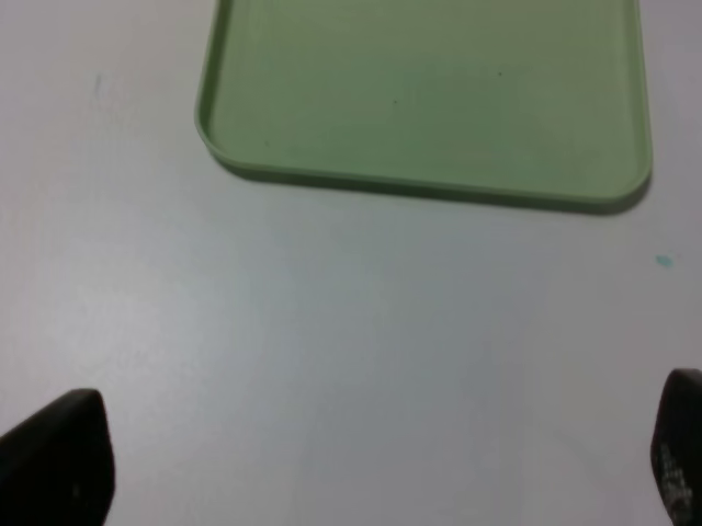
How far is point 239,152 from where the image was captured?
378 millimetres

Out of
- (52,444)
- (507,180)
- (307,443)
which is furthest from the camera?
(507,180)

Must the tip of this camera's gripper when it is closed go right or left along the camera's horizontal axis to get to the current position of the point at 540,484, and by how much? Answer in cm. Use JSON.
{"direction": "right", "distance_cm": 8.6}

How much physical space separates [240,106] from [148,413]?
0.18 metres

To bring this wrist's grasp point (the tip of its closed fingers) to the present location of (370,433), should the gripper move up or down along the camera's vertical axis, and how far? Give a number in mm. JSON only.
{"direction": "down", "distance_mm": 52}

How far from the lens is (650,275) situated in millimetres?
369

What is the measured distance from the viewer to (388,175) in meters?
0.37

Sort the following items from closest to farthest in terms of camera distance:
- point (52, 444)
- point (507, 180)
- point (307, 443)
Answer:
1. point (52, 444)
2. point (307, 443)
3. point (507, 180)

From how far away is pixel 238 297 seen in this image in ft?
1.15

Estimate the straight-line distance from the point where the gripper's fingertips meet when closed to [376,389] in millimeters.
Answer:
217

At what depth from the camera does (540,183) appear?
0.38 m

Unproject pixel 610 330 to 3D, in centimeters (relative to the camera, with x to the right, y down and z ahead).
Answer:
(13.5, 3.4, 35.7)

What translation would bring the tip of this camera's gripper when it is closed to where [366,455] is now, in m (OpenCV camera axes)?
(0.002, 0.062, 0.203)

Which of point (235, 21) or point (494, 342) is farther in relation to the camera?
point (235, 21)

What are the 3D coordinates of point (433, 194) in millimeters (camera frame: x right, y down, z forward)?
(44, -41, 378)

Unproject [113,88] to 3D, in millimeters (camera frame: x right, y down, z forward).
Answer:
(-142, -104, 391)

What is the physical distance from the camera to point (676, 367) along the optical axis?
0.35 metres

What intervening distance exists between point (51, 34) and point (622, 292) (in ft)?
1.19

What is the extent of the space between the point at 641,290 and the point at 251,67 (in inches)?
10.09

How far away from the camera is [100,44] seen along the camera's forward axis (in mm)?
401

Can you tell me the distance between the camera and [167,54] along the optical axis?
40.1cm

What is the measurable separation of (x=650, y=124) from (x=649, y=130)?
0.01 m

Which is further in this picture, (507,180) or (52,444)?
(507,180)

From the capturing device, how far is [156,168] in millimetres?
375

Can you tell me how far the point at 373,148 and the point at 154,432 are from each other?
19.3 cm

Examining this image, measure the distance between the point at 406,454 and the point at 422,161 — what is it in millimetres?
163
